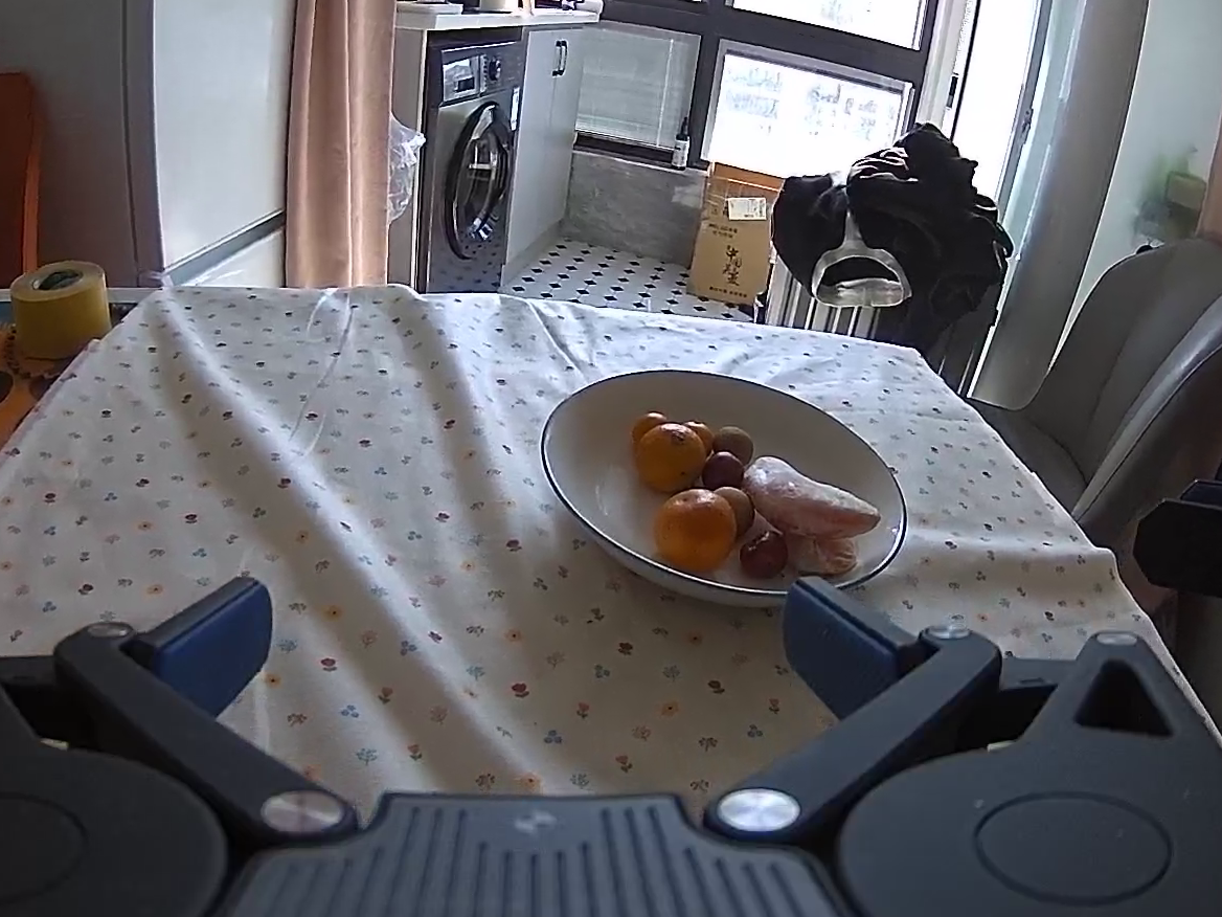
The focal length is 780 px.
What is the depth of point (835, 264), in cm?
130.0
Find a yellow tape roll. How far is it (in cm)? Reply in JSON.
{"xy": [59, 303], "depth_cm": 49.7}
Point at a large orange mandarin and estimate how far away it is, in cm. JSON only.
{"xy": [670, 453], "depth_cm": 43.0}
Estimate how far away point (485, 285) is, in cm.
230.9
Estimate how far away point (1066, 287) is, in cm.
117.7
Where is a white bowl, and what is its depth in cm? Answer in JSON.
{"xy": [588, 430], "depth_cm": 45.4}
